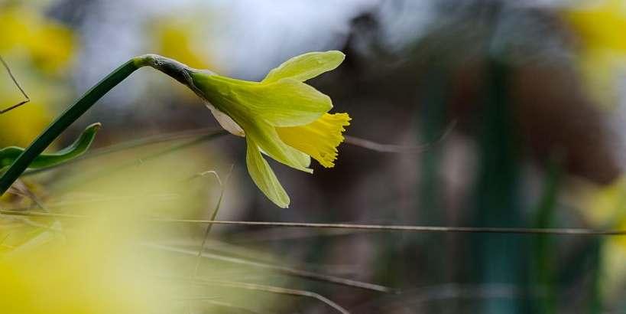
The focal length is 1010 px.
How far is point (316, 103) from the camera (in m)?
0.29
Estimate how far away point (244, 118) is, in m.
0.30
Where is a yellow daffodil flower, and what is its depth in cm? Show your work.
Pixel: (278, 116)
Opposite edges: (191, 76), (338, 144)
Apparent span = sqrt((338 - 191)**2 + (144 - 76)**2) = 162 px
Actual span ~ 4.8 cm
Depth = focal length * actual span / apparent span = 1010 * 4.8 / 162 = 29.9 cm
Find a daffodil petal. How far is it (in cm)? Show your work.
Pixel: (264, 99)
Opposite edges: (195, 84), (329, 109)
Apparent span = sqrt((329 - 195)**2 + (109 - 84)**2) = 136 px
Actual span ~ 4.0 cm
Depth = focal length * actual span / apparent span = 1010 * 4.0 / 136 = 29.7 cm
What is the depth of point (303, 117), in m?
0.29
